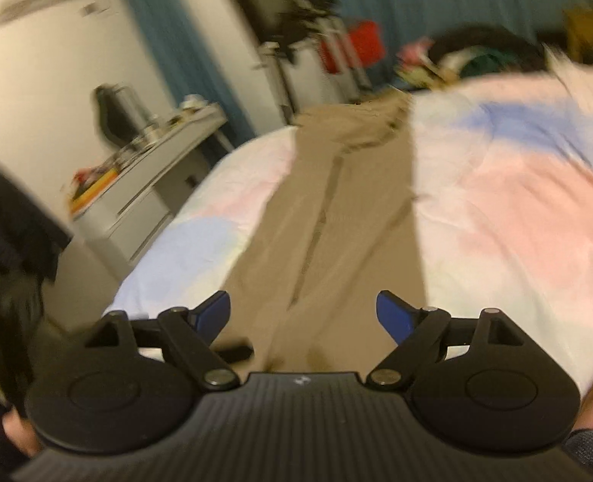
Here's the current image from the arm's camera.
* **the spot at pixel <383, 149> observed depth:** 0.445 m
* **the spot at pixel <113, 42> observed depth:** 1.324 m
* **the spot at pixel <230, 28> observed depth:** 1.496 m
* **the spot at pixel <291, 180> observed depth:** 0.501 m
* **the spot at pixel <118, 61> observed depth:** 1.402 m
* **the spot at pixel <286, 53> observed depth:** 1.507 m
